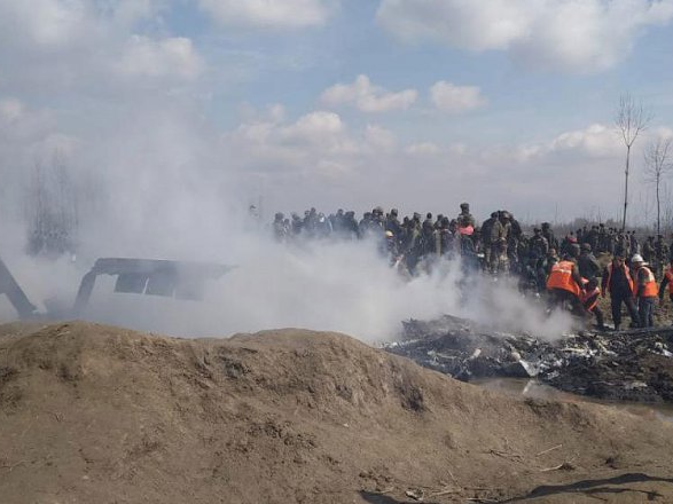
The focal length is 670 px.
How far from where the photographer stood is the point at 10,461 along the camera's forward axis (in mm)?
3663

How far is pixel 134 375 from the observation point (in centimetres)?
448

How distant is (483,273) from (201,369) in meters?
13.3

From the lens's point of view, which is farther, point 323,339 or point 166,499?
point 323,339

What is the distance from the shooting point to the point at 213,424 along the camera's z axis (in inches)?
170

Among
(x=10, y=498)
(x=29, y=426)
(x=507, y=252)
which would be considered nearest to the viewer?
(x=10, y=498)

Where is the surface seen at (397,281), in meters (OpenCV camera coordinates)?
(1.34, 0.64, 14.67)

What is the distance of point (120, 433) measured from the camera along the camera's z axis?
3967mm

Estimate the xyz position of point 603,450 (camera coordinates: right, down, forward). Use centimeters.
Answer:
(210, 157, 521)

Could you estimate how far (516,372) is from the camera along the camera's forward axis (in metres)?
10.7

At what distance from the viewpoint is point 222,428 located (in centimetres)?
431

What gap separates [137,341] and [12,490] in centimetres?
149

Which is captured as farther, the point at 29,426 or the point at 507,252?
the point at 507,252

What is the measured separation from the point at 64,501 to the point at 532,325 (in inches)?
479

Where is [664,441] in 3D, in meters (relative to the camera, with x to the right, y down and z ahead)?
(2.64, 1.53, 5.32)

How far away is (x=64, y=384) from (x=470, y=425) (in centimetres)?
305

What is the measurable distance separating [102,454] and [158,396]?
0.66m

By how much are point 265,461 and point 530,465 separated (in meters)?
2.05

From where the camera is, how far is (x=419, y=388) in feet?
18.0

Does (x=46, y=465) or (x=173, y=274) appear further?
(x=173, y=274)

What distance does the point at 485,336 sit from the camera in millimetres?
12014

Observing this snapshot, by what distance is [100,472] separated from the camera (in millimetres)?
3646

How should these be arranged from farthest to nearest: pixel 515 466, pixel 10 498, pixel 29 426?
pixel 515 466, pixel 29 426, pixel 10 498
